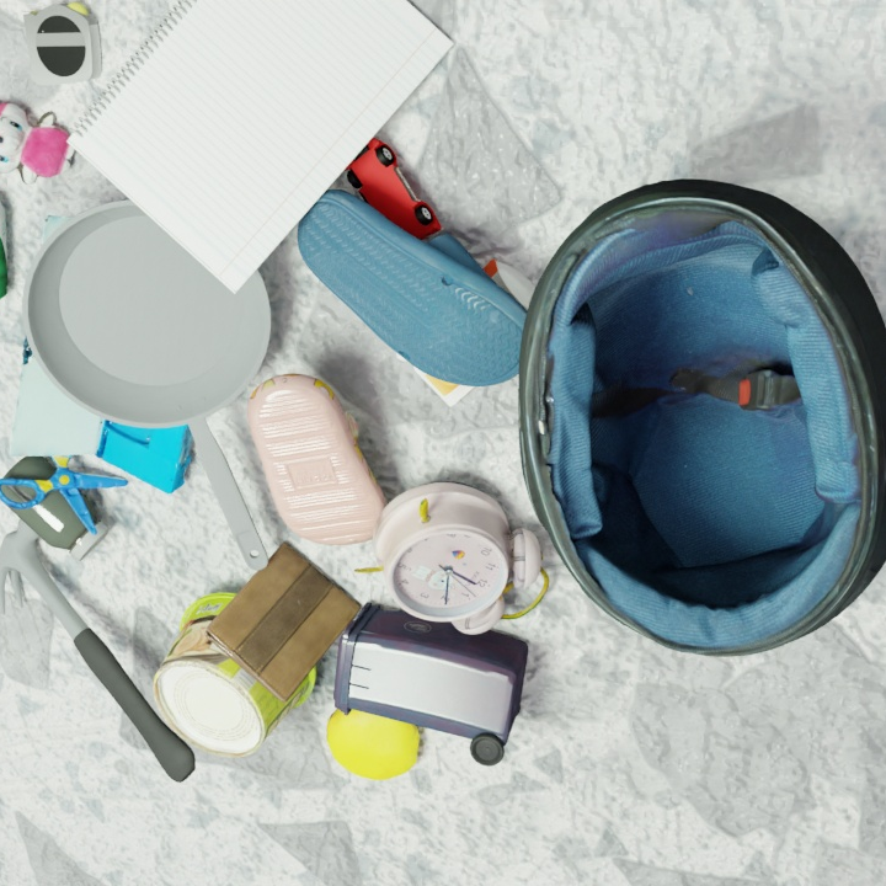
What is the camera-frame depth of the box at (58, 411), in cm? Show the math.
Opposite edges: (68, 219), (68, 458)
Physical size across the line of sight ≈ 21.4 cm
Size in pixels = 458 - 219 = 239 px
Focal length ≈ 1130 px
Distance from the camera = focal length · physical size / size in pixels = 1130 · 21.4 / 239 = 101.2 cm
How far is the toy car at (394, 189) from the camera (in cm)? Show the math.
Opposite edges: (360, 151), (431, 236)
Physical size across the line of sight ≈ 8.7 cm
Size in pixels = √((431 - 360)² + (236 - 151)²) = 111 px
Distance from the camera = focal length · physical size / size in pixels = 1130 · 8.7 / 111 = 88.6 cm
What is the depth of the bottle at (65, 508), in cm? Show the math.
Opposite edges: (0, 487), (109, 527)
Physical size across the line of sight ≈ 12.0 cm
Size in pixels = √((109 - 0)² + (527 - 487)²) = 116 px
Distance from the camera = focal length · physical size / size in pixels = 1130 · 12.0 / 116 = 116.9 cm
